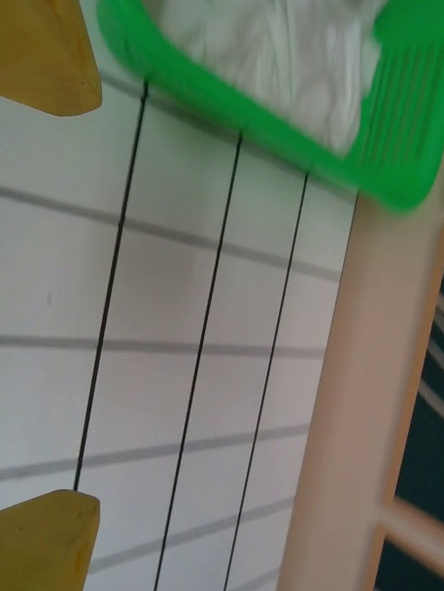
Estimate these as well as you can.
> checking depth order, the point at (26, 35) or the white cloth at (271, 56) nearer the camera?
The point at (26, 35)
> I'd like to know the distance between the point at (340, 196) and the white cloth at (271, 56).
Approx. 19.4 centimeters
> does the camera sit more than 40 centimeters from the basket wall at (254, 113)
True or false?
False
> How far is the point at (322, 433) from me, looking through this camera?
Approx. 49.5 centimeters
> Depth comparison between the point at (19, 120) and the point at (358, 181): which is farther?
The point at (358, 181)
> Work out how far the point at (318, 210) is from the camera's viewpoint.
Approx. 44.2 centimeters
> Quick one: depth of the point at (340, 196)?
Approx. 46.2 centimeters
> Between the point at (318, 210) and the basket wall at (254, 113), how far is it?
Approx. 21.7 centimeters
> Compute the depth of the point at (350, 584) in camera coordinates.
Approx. 44.7 centimeters
